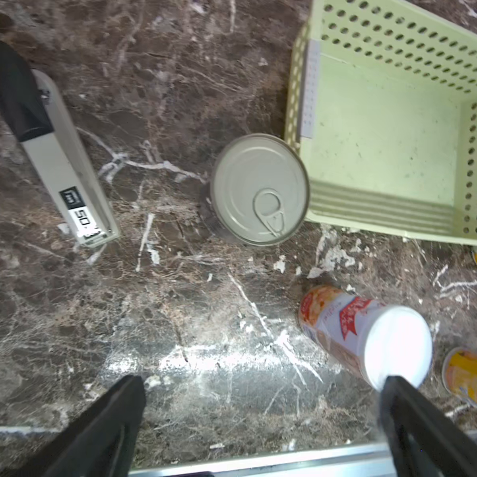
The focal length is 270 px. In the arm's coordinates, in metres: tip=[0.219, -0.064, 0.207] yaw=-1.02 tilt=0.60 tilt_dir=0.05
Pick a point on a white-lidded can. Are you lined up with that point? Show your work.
White-lidded can: pixel (375, 336)
Going straight down, the gripper lands at: (204, 298)
Error right in the picture ≈ 0.115 m
Error up in the picture ≈ -0.015 m
Picture right, in the arm's axes = (cos(yaw), sin(yaw)) = (cos(-1.02), sin(-1.02)) = (0.523, -0.852)
Picture up, in the arm's axes = (-sin(yaw), cos(yaw)) = (0.852, 0.523)
Move = error right × picture right + error up × picture up = 0.115 × (0.523, -0.852) + (-0.015) × (0.852, 0.523) = (0.047, -0.106) m
Goal = tip + move = (0.219, -0.064) + (0.047, -0.106) = (0.266, -0.170) m
Length of the move = √(0.047² + (-0.106)²) = 0.116 m
Lined up (within 0.02 m)? 0.116 ≥ 0.02, so no
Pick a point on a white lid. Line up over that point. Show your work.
White lid: pixel (396, 351)
Going straight down, the gripper lands at: (204, 298)
Error right in the picture ≈ 0.134 m
Error up in the picture ≈ -0.027 m
Picture right, in the arm's axes = (cos(yaw), sin(yaw)) = (cos(-1.02), sin(-1.02)) = (0.523, -0.852)
Picture up, in the arm's axes = (-sin(yaw), cos(yaw)) = (0.852, 0.523)
Move = error right × picture right + error up × picture up = 0.134 × (0.523, -0.852) + (-0.027) × (0.852, 0.523) = (0.047, -0.128) m
Goal = tip + move = (0.219, -0.064) + (0.047, -0.128) = (0.266, -0.192) m
Length of the move = √(0.047² + (-0.128)²) = 0.136 m
Lined up before moving (within 0.02 m)? 0.136 ≥ 0.02, so no
